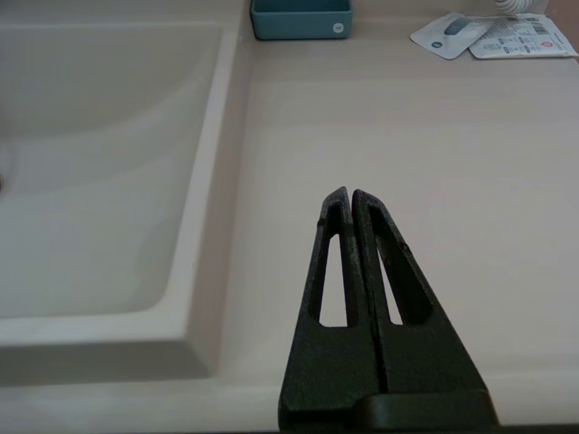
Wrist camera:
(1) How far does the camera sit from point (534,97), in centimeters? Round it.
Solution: Approximately 36 centimeters
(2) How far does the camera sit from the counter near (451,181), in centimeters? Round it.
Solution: Approximately 31 centimeters
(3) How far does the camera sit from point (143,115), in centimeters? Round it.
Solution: Approximately 43 centimeters
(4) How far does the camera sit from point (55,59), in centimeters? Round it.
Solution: Approximately 41 centimeters
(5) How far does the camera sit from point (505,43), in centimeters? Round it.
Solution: Approximately 41 centimeters
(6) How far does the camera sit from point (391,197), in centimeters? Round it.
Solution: Approximately 30 centimeters
